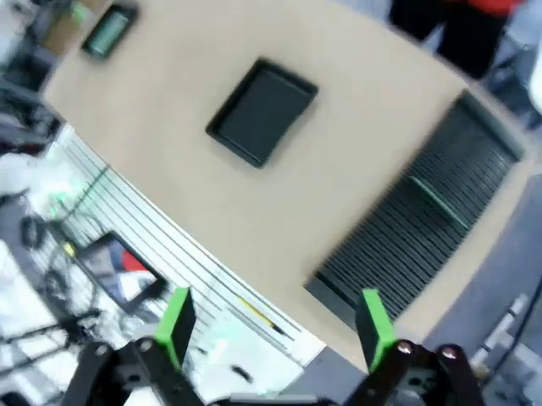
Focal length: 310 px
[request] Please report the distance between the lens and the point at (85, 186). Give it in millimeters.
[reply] around 810 mm
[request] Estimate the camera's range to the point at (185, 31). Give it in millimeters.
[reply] around 612 mm
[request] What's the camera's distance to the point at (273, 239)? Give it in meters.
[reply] around 0.570 m
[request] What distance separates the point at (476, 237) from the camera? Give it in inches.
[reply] around 19.4 in
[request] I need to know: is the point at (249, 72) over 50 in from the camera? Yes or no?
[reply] no
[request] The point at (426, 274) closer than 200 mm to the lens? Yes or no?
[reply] no
